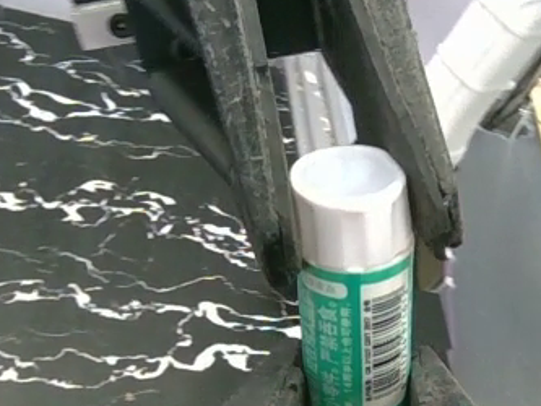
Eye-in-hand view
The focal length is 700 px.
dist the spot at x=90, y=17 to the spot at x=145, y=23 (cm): 1.7
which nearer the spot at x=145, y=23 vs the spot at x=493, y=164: spot at x=145, y=23
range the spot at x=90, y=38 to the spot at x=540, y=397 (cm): 60.2
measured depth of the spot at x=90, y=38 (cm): 17.3
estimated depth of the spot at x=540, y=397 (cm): 64.2
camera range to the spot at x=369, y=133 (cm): 12.0
